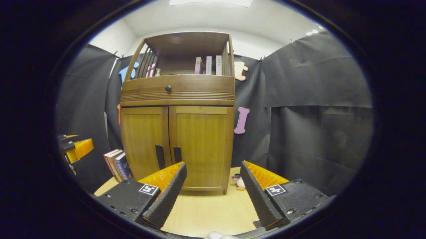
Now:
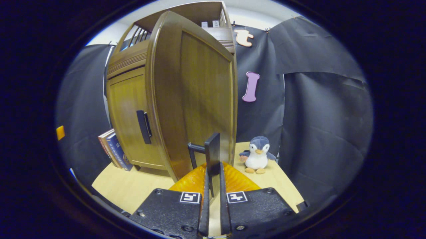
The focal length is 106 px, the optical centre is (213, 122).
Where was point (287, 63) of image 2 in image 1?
[275, 97]
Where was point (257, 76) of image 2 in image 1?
[248, 110]
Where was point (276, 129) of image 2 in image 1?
[262, 155]
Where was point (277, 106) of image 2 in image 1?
[264, 135]
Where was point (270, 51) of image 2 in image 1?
[261, 84]
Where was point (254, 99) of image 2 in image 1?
[243, 131]
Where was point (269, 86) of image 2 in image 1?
[257, 118]
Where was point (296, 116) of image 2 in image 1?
[280, 144]
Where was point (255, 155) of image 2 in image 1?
hidden
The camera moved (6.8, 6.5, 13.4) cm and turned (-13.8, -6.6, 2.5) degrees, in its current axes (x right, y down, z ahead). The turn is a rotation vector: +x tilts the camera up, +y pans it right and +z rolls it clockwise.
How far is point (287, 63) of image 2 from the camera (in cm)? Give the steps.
Same point in image 1: (275, 97)
Lens distortion: too large to triangulate
Estimated depth ≈ 59.4 cm
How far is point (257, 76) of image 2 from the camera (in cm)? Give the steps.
Same point in image 1: (248, 110)
Lens distortion: too large to triangulate
Estimated depth ≈ 81.7 cm
